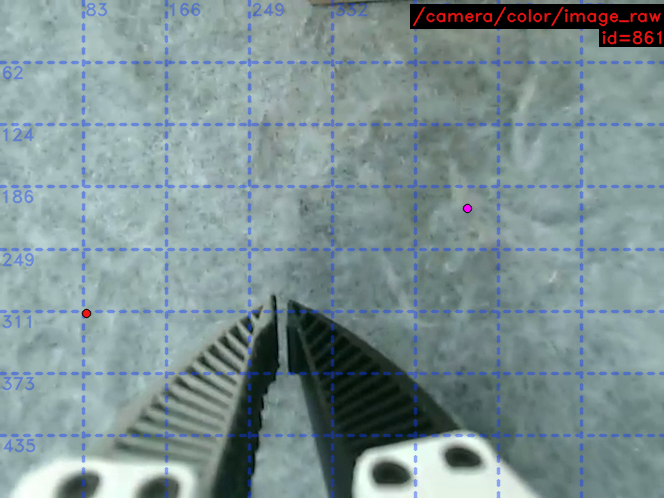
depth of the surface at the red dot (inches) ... 5.6
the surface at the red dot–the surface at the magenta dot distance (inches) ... 4.6
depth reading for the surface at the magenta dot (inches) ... 5.5
